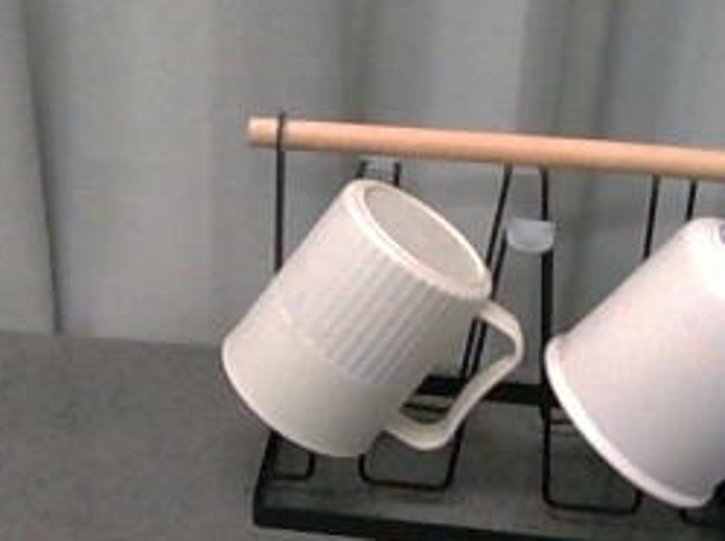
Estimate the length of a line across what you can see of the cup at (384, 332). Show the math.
True size: about 11.3 cm
Opposite edges: (298, 441), (461, 236)
Apparent size = sqrt((461 - 298)^2 + (441 - 236)^2) = 262 px
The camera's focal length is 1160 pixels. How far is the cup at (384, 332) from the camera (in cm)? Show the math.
Depth = focal length * true size / apparent size = 1160 * 11.3 / 262 = 50.0 cm
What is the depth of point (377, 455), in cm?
58.8
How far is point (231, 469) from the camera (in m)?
0.59
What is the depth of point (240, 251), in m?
0.66
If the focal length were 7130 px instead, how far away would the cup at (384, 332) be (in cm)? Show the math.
Depth = focal length * true size / apparent size = 7130 * 11.3 / 262 = 307.5 cm
